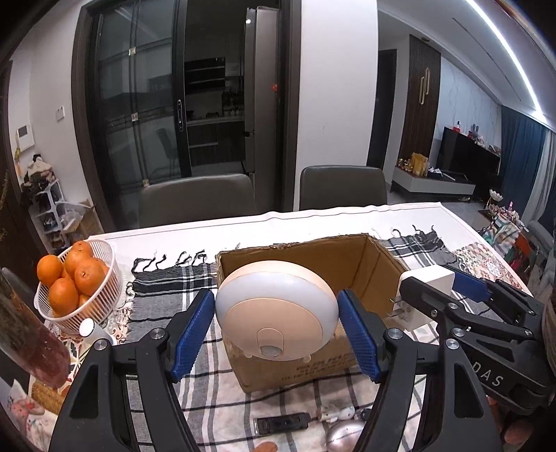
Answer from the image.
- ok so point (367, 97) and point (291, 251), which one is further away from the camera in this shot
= point (367, 97)
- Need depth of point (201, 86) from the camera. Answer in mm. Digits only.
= 2568
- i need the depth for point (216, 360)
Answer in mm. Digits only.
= 284
